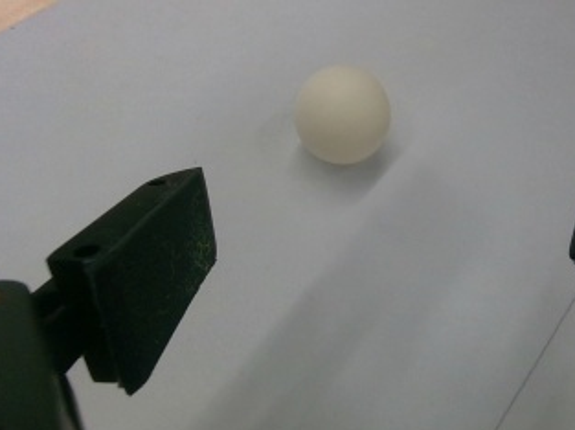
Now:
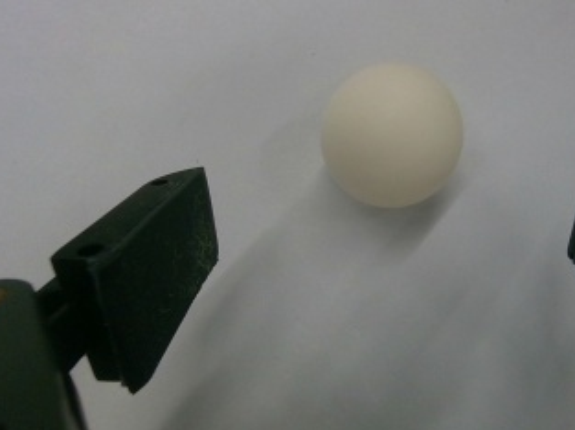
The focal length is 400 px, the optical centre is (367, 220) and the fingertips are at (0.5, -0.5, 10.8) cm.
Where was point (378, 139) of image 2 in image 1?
[331, 115]
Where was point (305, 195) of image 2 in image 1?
[288, 167]
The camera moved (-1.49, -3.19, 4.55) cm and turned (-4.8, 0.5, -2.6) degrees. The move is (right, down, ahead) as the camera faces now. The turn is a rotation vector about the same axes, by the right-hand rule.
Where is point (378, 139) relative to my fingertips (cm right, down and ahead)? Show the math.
In image 1: (331, 115)
Lens distortion: small
Without the rotation = (331, 115) rotated by (4.8, -0.5, 2.6) degrees = (332, 77)
Disparity in y = 77 - 139 = -62 px
Pixels from centre = 77 - 220 = -143 px
Depth = (focal length * move down - pixels from centre * move ahead) / disparity = (400 * (-3.19) - (-143) * 4.55) / (-62) = (-1276 - (-650.65)) / (-62) = -625.35 / (-62) = 10.1 cm
Right of the camera = (x - centre x) * depth / focal length = (378 - 367) * 10.1 / 400 = 0.3 cm
Down from the camera = (y - centre y) * depth / focal length = (139 - 220) * 10.1 / 400 = -2.0 cm
Offset = (right, down, depth) - fingertips = (0.3, -2.0, 10.1) - (0.5, -0.5, 10.8) = (-0.2, -1.5, -0.7) cm
If I closed now, would that point be between the fingertips? maybe
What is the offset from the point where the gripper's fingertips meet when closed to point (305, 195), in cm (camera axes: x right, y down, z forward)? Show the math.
In image 1: (288, 167)
Lens distortion: small
Without the rotation = (288, 167) rotated by (4.8, -0.5, 2.6) degrees = (286, 129)
Disparity in y = 129 - 195 = -66 px
Pixels from centre = 129 - 220 = -91 px
Depth = (focal length * move down - pixels from centre * move ahead) / disparity = (400 * (-3.19) - (-91) * 4.55) / (-66) = (-1276 - (-414.05)) / (-66) = -861.95 / (-66) = 13.1 cm
Right of the camera = (x - centre x) * depth / focal length = (305 - 367) * 13.1 / 400 = -2.0 cm
Down from the camera = (y - centre y) * depth / focal length = (195 - 220) * 13.1 / 400 = -0.8 cm
Offset = (right, down, depth) - fingertips = (-2.0, -0.8, 13.1) - (0.5, -0.5, 10.8) = (-2.5, -0.3, 2.3) cm
If I closed now, would that point be between the fingertips? no
